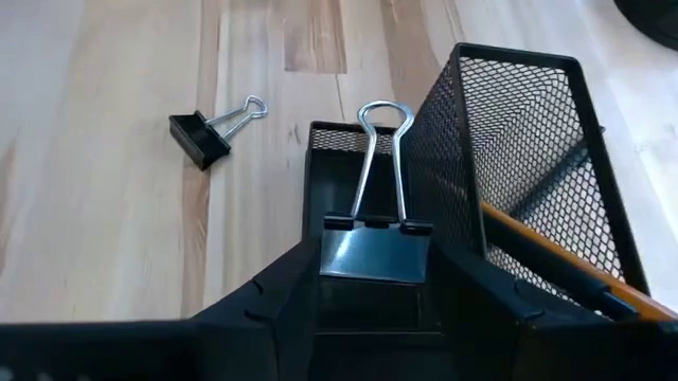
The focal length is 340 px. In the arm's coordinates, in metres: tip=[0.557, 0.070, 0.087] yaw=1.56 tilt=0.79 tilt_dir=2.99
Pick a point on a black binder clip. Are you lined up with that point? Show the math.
Black binder clip: at (377, 249)
Where the gripper would land if lowered vertically: (379, 248)
Gap right in the image ~ -0.003 m
Gap up in the image ~ -0.002 m
Image right, in the arm's axes = (cos(yaw), sin(yaw)) = (cos(1.56), sin(1.56)) = (0.011, 1.000)
Image up, in the arm's axes = (-sin(yaw), cos(yaw)) = (-1.000, 0.011)
Move = gap right * image right + gap up * image up = -0.003 * (0.011, 1.000) + (-0.002) * (-1.000, 0.011) = (0.002, -0.003) m
Goal = tip + move = (0.557, 0.070) + (0.002, -0.003) = (0.559, 0.067) m
Length of the move = sqrt(0.002**2 + (-0.003)**2) = 0.004 m
Lined up (within 0.02 m)? 0.004 < 0.02, so yes
